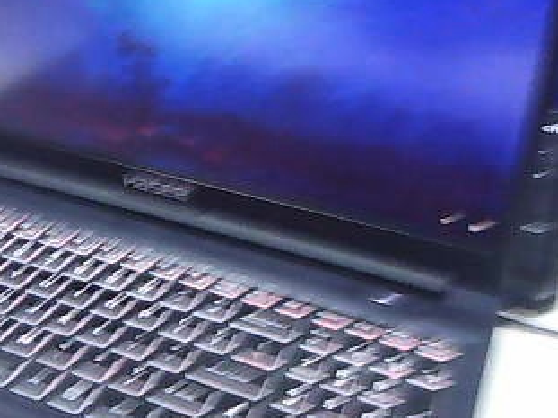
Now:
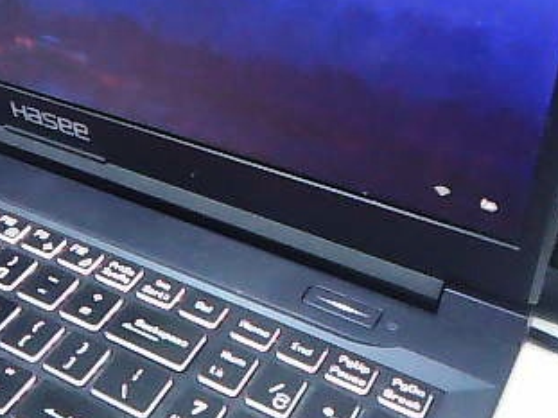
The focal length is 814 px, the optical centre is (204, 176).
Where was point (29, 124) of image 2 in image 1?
[137, 191]
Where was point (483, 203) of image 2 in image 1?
[470, 227]
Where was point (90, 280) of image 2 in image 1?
[207, 293]
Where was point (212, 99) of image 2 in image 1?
[291, 168]
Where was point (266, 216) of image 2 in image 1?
[323, 245]
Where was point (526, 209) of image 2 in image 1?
[498, 228]
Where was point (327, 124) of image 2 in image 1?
[372, 181]
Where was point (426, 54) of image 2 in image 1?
[439, 136]
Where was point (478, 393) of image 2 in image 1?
[476, 345]
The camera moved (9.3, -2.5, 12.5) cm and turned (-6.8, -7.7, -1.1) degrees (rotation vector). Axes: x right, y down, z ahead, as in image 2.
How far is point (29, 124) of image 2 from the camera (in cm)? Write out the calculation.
Same point in image 1: (137, 191)
Lens distortion: small
Without the rotation = (137, 191) rotated by (6.8, 7.7, 1.1) degrees = (247, 94)
Parallax in x = 247 - 29 = 218 px
Pixels from centre = 247 - 204 = 43 px
Depth = (focal length * move right - pixels from centre * move ahead) / parallax = (814 * 9.3 - 43 * 12.5) / 218 = (7570.2 - 537.5) / 218 = 7032.7 / 218 = 32.3 cm
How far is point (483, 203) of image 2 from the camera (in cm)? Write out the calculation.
Same point in image 1: (470, 227)
Lens distortion: small
Without the rotation = (470, 227) rotated by (6.8, 7.7, 1.1) degrees = (597, 137)
Parallax in x = 597 - 483 = 114 px
Pixels from centre = 597 - 204 = 393 px
Depth = (focal length * move right - pixels from centre * move ahead) / parallax = (814 * 9.3 - 393 * 12.5) / 114 = (7570.2 - 4912.5) / 114 = 2657.7 / 114 = 23.3 cm
